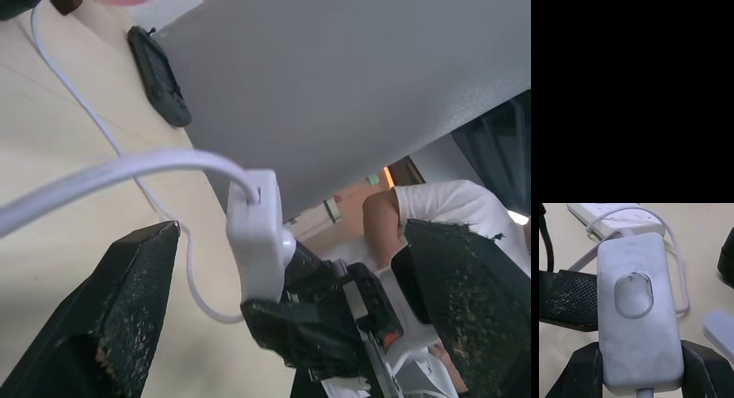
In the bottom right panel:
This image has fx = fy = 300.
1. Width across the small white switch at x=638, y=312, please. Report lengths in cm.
1.2 centimeters
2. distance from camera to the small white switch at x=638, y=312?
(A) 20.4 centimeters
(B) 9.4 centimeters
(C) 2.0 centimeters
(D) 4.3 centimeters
(B) 9.4 centimeters
